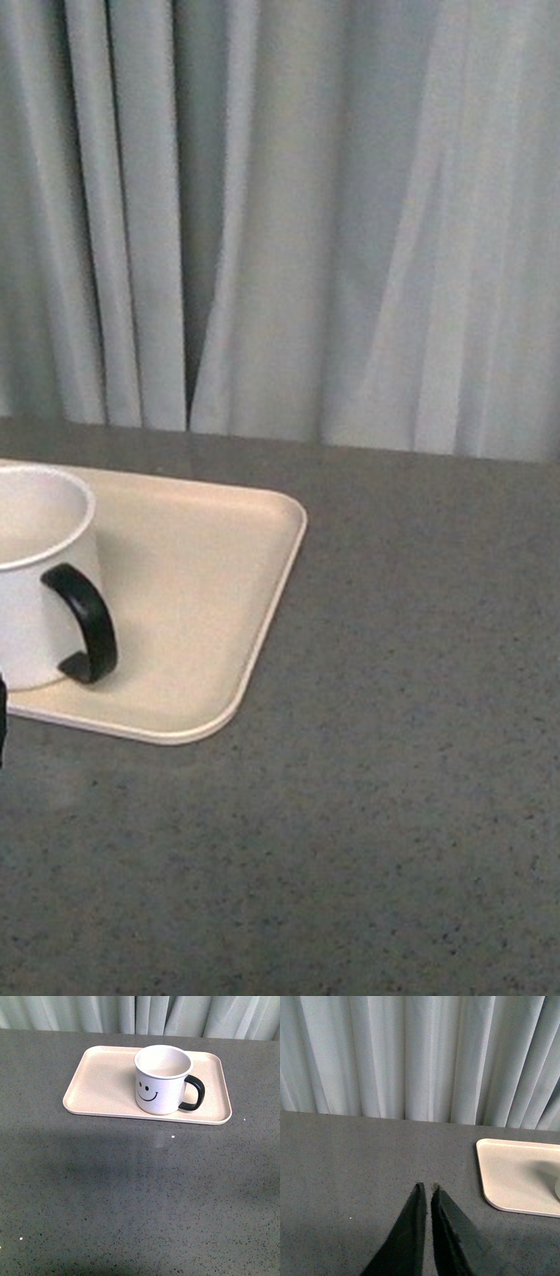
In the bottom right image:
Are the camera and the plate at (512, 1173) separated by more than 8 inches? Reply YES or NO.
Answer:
YES
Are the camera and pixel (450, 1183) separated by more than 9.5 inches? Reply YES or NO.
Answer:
YES
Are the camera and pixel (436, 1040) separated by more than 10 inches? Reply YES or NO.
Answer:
YES
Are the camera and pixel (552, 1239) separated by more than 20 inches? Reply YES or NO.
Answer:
NO
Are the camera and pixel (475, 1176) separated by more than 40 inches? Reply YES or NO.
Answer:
NO
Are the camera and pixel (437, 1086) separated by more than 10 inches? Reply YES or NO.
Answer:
YES
